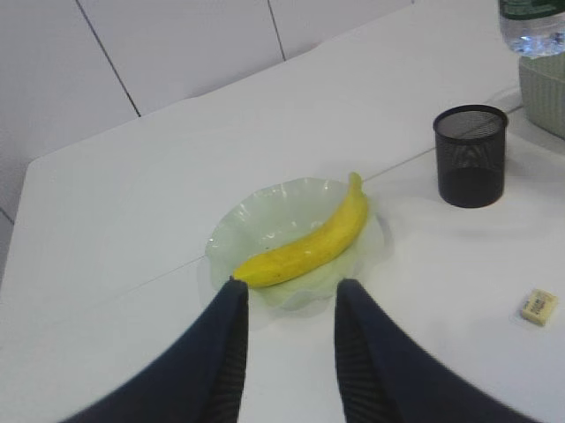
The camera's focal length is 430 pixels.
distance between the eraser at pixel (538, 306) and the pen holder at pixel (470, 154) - 17.9 centimeters
